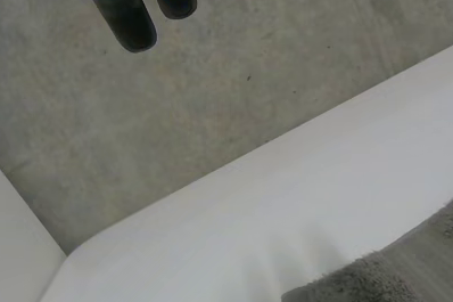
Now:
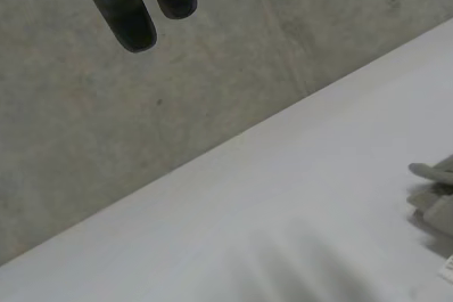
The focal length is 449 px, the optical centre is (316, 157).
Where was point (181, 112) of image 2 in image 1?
[269, 88]
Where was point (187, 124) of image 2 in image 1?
[274, 101]
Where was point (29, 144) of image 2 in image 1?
[128, 116]
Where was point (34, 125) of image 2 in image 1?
[133, 99]
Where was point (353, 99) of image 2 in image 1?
[448, 78]
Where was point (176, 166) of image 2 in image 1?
[263, 143]
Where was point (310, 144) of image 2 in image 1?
[407, 122]
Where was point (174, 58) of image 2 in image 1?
[265, 34]
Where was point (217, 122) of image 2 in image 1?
[304, 99]
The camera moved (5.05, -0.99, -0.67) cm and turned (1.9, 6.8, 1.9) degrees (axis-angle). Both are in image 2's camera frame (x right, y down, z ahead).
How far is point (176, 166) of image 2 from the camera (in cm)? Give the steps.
In image 1: (263, 143)
Lens distortion: small
With the camera's turn undone = (263, 143) rotated by (-1.9, -6.8, -1.9) degrees = (208, 160)
Parallax in x = 208 − 176 = 32 px
Pixels from centre = 208 − 316 = -108 px
Depth = (focal length × move right − pixels from centre × move ahead) / parallax = (449 × 5.05 − (-108) × (-0.67)) / 32 = (2267.45 − 72.36) / 32 = 2195.09 / 32 = 68.6 cm
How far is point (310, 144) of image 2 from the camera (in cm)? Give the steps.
In image 1: (407, 122)
Lens distortion: small
With the camera's turn undone = (407, 122) rotated by (-1.9, -6.8, -1.9) degrees = (352, 135)
Parallax in x = 352 − 310 = 42 px
Pixels from centre = 352 − 316 = 36 px
Depth = (focal length × move right − pixels from centre × move ahead) / parallax = (449 × 5.05 − 36 × (-0.67)) / 42 = (2267.45 − (-24.12)) / 42 = 2291.57 / 42 = 54.6 cm
